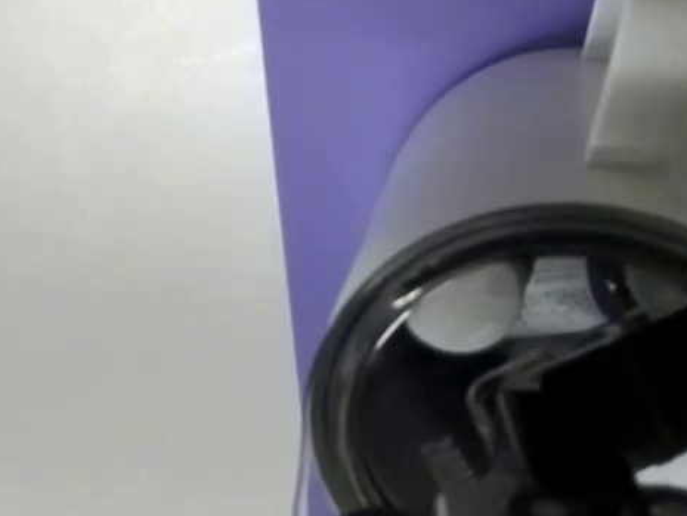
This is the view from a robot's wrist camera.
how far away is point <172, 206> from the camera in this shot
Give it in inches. 11.2
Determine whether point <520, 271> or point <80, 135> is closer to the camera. point <520, 271>
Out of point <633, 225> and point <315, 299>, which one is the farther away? point <315, 299>
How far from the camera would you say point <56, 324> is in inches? 12.1
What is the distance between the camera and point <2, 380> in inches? 12.5
